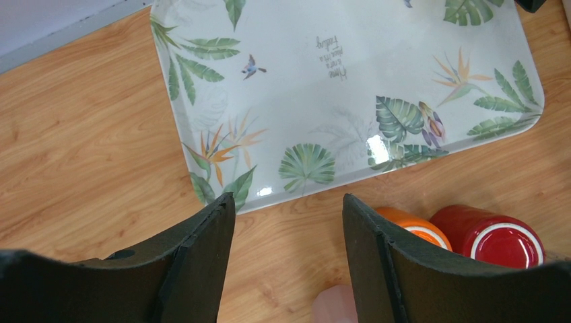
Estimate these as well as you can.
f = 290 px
The lateral offset of the orange mug located at (421, 225) from the gripper fingertips is 130 mm right.
In the gripper's forward direction, the gap from the tips to the orange mug located at (421, 225) measures 53 mm.
In the photo, the leaf-print tray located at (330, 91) is found to the right of the gripper.
